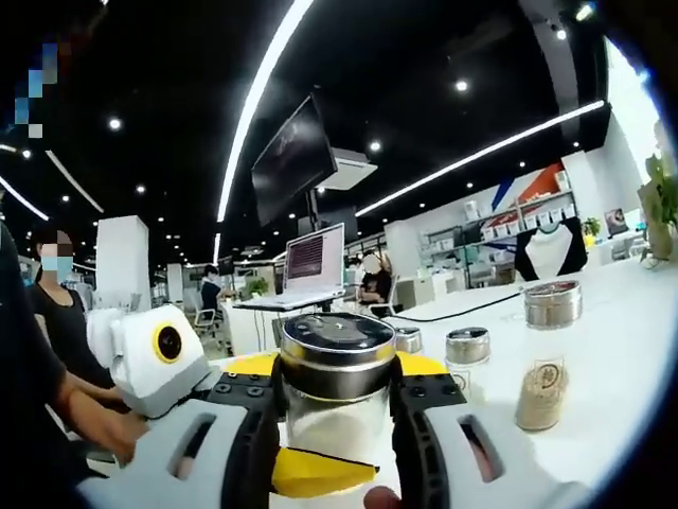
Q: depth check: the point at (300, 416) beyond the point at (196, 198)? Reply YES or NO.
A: NO.
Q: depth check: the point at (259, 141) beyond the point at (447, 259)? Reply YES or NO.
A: NO.
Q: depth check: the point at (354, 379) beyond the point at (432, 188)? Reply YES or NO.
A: NO.
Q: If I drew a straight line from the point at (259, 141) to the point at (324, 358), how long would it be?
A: 3.37 m.
